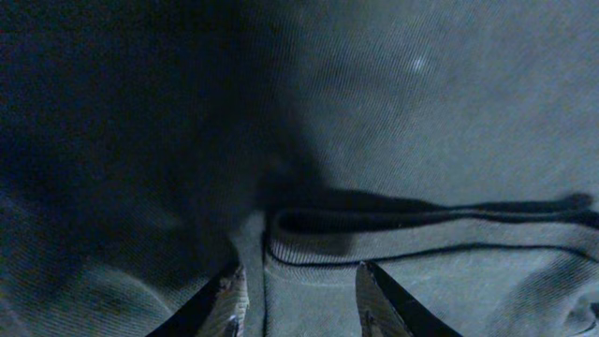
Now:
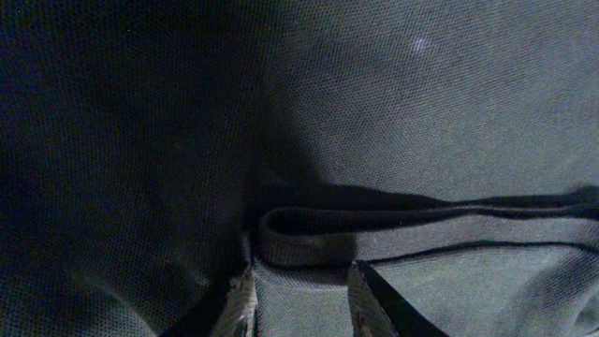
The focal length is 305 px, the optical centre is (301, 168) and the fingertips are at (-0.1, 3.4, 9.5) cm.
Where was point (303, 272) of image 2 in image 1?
[310, 268]
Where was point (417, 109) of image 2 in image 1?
[416, 122]
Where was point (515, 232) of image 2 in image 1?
[507, 235]
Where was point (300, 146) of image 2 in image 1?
[309, 154]
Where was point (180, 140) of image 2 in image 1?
[203, 149]
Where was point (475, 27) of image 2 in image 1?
[469, 49]
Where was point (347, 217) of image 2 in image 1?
[351, 219]
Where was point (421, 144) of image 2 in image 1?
[419, 153]
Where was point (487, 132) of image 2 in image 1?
[480, 143]
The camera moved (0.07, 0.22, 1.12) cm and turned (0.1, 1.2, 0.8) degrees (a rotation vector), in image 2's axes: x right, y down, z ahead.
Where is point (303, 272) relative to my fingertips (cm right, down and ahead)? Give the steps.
Match in image 1: (310, 268)
Lens distortion: small
Corrected for the turn = (310, 268) rotated by (-0.1, -1.2, -0.8) degrees = (305, 268)
Parallax in y = 268 - 272 = -4 px, too small to triangulate
Depth by eye ≈ 10.0 cm
Right of the camera = (x - centre x) · depth / focal length = (303 - 301) · 10.0 / 305 = 0.1 cm
Down from the camera = (y - centre y) · depth / focal length = (272 - 168) · 10.0 / 305 = 3.4 cm
Offset = (right, down, depth) - fingertips = (0.1, 3.4, 10.0) - (-0.1, 3.4, 9.5) = (0.2, 0.0, 0.5) cm
Would closing now pinch that exact spot? yes
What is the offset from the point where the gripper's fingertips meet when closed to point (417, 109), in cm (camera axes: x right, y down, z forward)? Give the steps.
Match in image 1: (416, 122)
Lens distortion: small, but the shift is too small to rely on once the turn is undone
Depth by eye ≈ 9.8 cm
Right of the camera = (x - centre x) · depth / focal length = (417 - 301) · 9.8 / 305 = 3.7 cm
Down from the camera = (y - centre y) · depth / focal length = (109 - 168) · 9.8 / 305 = -1.9 cm
Offset = (right, down, depth) - fingertips = (3.7, -1.9, 9.8) - (-0.1, 3.4, 9.5) = (3.8, -5.3, 0.3) cm
Would closing now pinch that exact spot? no
